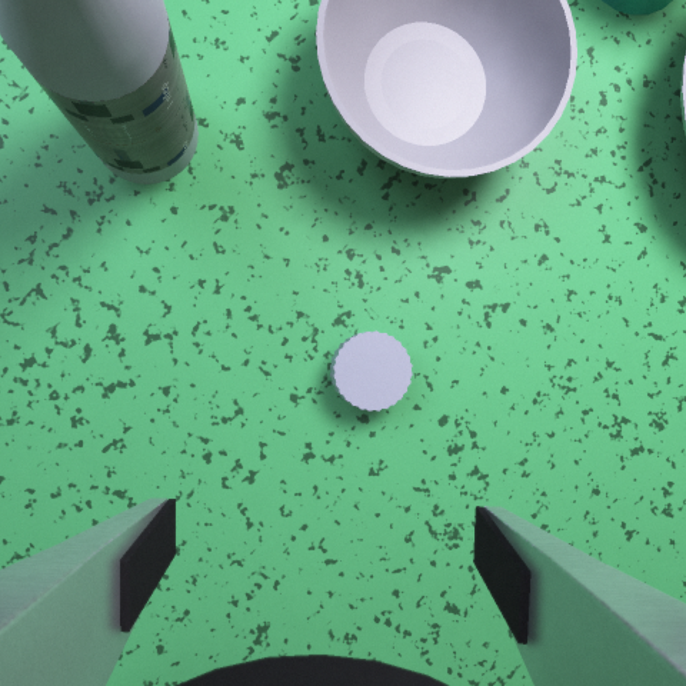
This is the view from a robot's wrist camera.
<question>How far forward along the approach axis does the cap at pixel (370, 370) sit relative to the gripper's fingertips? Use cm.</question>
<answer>11.3 cm</answer>
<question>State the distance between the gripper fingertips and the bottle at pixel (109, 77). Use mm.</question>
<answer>151 mm</answer>
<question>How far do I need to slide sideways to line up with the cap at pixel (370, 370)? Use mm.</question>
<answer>21 mm right</answer>
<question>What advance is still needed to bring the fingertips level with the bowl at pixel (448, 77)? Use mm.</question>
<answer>145 mm</answer>
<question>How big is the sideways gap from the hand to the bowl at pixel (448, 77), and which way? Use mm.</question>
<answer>62 mm right</answer>
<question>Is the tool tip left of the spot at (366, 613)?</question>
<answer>yes</answer>
